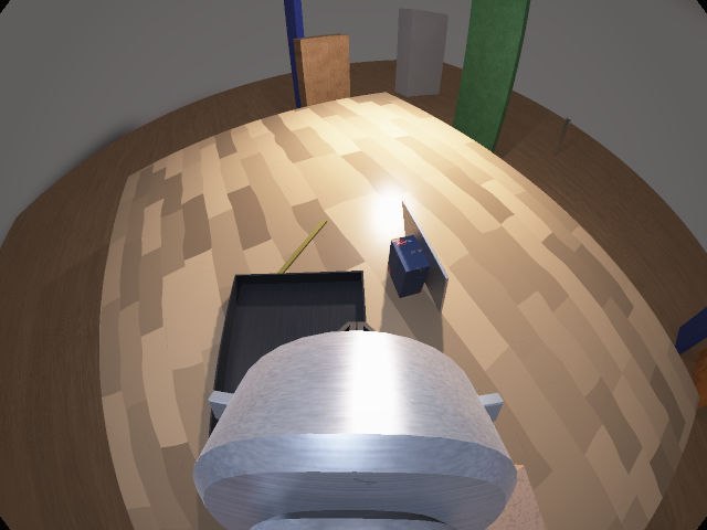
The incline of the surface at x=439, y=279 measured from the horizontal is 79 degrees.
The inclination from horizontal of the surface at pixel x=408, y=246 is 0 degrees.
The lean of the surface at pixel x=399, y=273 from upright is 0 degrees.
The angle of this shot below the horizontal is 54 degrees.
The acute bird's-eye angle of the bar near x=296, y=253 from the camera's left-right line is 61 degrees.
